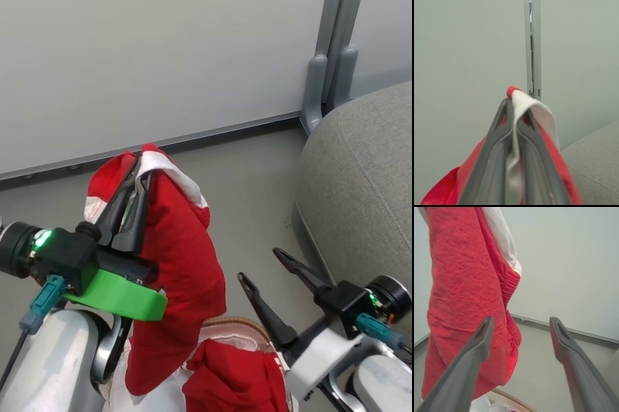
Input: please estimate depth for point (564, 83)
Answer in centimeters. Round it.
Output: 96 centimeters.
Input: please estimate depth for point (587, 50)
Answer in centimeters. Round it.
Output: 101 centimeters.
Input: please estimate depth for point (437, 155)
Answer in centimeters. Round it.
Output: 64 centimeters.
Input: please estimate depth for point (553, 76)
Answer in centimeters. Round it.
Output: 90 centimeters.
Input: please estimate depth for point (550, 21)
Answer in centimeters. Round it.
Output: 83 centimeters.
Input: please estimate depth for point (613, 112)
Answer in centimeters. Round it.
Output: 131 centimeters.
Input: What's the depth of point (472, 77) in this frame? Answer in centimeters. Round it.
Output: 67 centimeters.
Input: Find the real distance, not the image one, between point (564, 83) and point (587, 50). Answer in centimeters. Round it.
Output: 25 centimeters.
